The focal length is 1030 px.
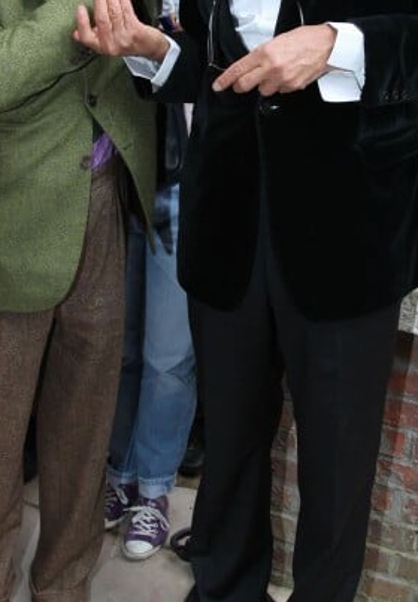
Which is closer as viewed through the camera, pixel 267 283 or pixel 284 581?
pixel 267 283

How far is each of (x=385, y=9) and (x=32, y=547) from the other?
1908 mm

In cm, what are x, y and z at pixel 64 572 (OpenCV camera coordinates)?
(-37, 69, 270)

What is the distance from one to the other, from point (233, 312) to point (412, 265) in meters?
0.39

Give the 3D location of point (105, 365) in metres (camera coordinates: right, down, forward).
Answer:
(-0.25, 0.15, 2.54)

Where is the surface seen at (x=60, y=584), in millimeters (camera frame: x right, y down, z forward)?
(-380, 721, 2706)

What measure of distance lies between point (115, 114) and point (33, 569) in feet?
4.01

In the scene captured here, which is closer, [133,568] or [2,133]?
[2,133]

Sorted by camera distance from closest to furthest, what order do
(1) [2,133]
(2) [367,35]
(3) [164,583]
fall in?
1. (2) [367,35]
2. (1) [2,133]
3. (3) [164,583]

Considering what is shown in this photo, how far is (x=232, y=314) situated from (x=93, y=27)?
2.19ft

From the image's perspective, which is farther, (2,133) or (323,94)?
(2,133)

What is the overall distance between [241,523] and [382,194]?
0.87 m

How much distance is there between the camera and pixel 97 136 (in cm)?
238

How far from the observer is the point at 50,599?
271cm

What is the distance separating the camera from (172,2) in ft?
7.28

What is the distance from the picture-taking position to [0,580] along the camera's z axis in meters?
2.67

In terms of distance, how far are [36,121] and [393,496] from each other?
4.40ft

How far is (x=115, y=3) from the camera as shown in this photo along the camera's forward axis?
1.94 m

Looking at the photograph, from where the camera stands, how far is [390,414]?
2671 millimetres

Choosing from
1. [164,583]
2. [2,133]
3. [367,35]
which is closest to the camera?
[367,35]

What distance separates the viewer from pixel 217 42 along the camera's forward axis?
2074 millimetres

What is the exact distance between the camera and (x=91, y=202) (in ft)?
7.90

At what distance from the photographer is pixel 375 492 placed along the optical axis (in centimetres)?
275
